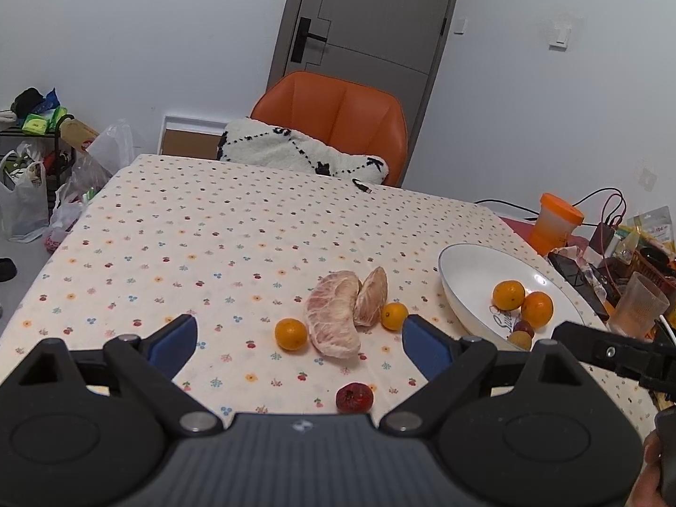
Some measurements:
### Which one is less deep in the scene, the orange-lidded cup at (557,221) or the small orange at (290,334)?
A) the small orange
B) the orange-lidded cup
A) the small orange

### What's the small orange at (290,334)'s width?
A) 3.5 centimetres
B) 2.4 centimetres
B) 2.4 centimetres

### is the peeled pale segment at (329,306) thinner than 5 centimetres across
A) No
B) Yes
B) Yes

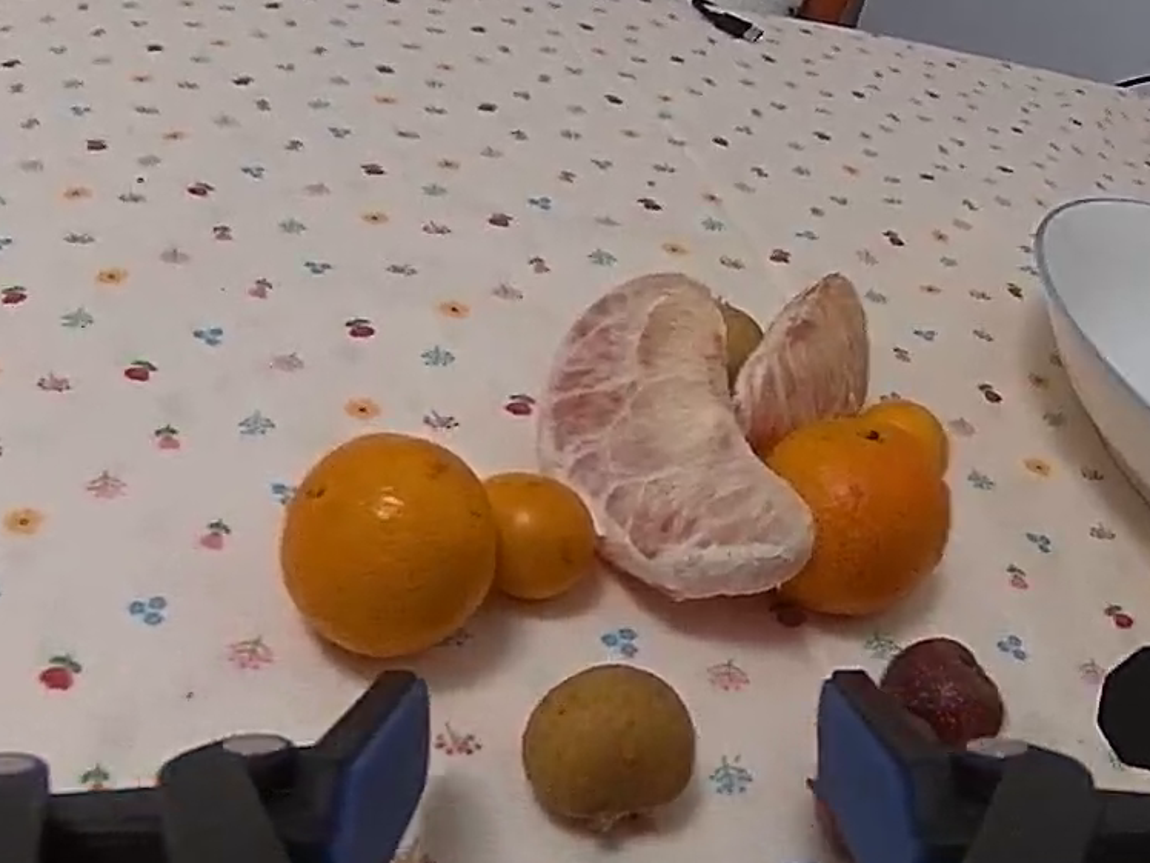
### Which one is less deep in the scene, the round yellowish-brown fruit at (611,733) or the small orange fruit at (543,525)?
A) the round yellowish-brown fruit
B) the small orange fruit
A) the round yellowish-brown fruit

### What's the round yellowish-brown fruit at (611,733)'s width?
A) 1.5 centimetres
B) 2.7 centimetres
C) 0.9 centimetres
B) 2.7 centimetres

